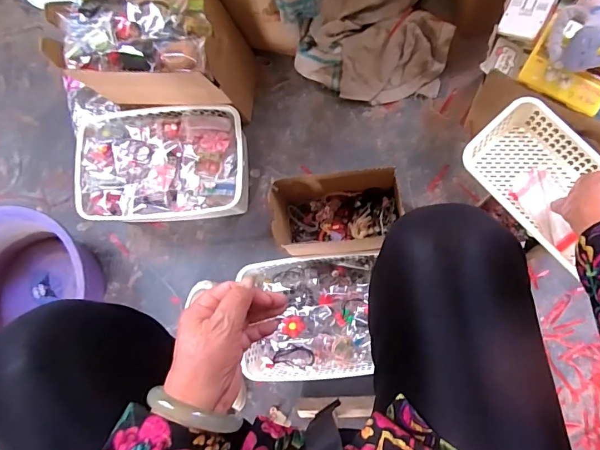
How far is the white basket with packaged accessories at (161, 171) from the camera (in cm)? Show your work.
Edge pixels: (74, 168), (247, 163)
Real size ≈ 31.7 cm
Size in the image = sqrt((247 - 74)^2 + (168 - 163)^2) = 173 px
Focal length ≈ 420 px
Depth = focal length * real size / size in the image = 420 * 31.7 / 173 = 77.0 cm
